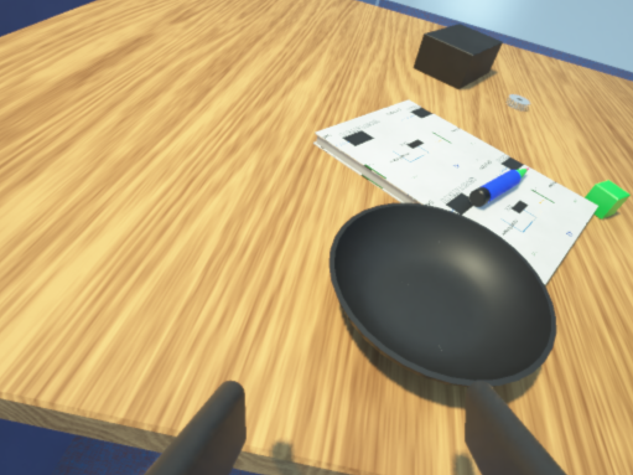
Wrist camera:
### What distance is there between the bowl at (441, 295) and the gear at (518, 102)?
38.1 centimetres

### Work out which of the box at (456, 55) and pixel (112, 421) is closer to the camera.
pixel (112, 421)

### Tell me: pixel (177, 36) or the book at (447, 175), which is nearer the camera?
the book at (447, 175)

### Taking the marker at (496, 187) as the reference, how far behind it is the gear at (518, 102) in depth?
19.5 centimetres

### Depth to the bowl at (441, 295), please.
23.8 centimetres

